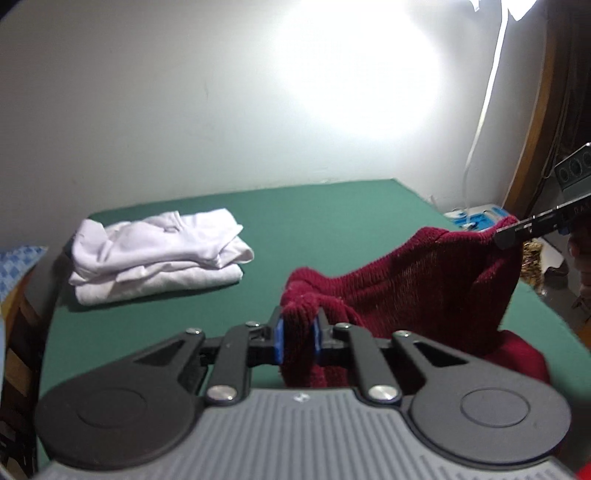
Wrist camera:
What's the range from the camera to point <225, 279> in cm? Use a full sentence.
The z-distance from the camera to point <225, 279> is 34.9cm.

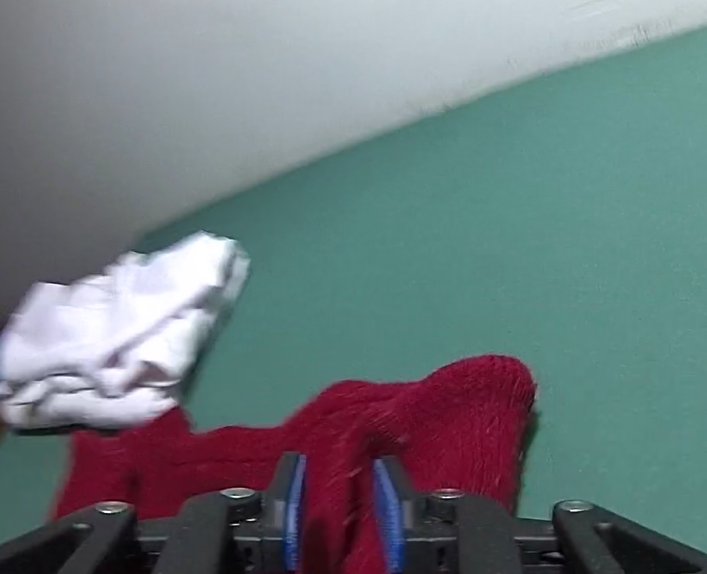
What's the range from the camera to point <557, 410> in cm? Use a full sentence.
The z-distance from the camera to point <557, 410> is 20.6cm.

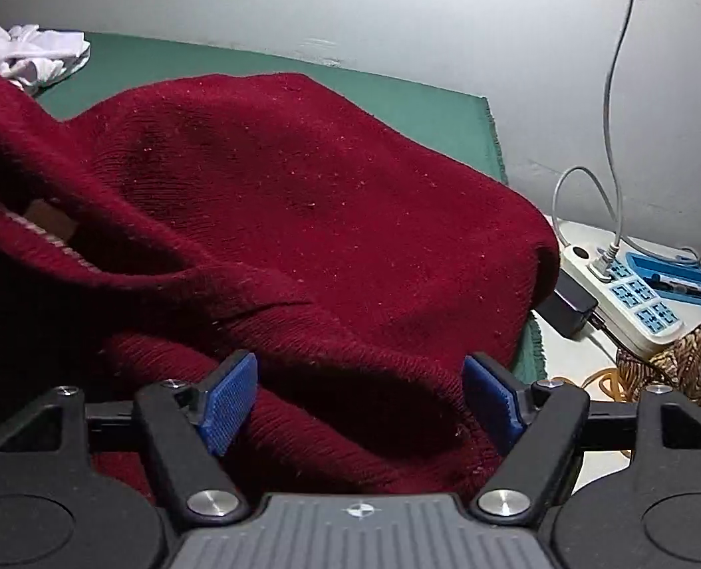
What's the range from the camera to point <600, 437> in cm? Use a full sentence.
The z-distance from the camera to point <600, 437> is 8.7cm.

